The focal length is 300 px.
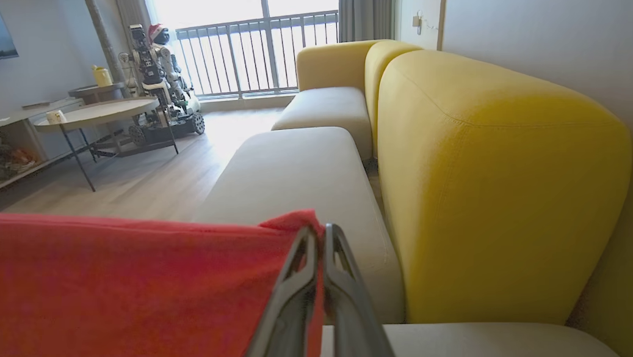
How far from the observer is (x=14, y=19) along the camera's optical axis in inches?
93.36

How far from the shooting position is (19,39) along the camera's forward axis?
94.44 inches

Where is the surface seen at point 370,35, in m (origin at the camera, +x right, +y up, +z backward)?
(0.576, 1.518, -3.370)

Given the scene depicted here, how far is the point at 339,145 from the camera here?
130.3 cm

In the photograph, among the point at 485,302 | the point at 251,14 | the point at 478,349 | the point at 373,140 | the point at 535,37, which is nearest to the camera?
the point at 478,349

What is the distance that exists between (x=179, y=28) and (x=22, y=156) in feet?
7.86

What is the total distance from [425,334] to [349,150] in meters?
0.87

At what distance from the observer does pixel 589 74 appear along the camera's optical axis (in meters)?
0.54

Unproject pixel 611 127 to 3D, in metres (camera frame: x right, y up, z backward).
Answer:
(0.410, 0.072, -0.412)

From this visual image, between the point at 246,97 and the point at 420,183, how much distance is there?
3.73 meters

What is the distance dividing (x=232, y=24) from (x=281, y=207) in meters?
3.55

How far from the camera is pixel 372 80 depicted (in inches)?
68.97

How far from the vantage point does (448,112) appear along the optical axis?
52.7 centimetres

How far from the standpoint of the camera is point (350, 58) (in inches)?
103.82

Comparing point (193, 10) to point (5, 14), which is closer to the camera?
point (5, 14)

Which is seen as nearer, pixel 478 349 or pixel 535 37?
pixel 478 349

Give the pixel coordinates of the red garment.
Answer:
[95, 305]

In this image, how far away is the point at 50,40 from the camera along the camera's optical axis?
265.9 cm
